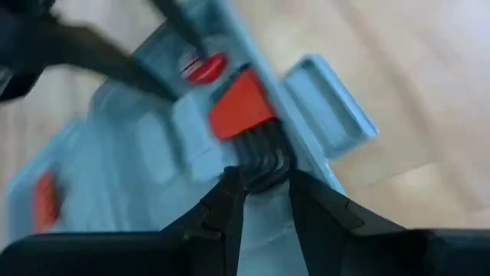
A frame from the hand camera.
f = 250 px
Where does the red holder located at (241, 103) sit, left or right, with respect to the gripper? Reply in plain English. left
Along the approach vector, what's the offset from the TCP to the red holder located at (241, 103)? Reply in plain English. 3.0 cm from the fingertips.
Which way in the onboard image, up or down, gets the tool pointing at the red holder located at (241, 103)? Reply in plain English. I'd say up.
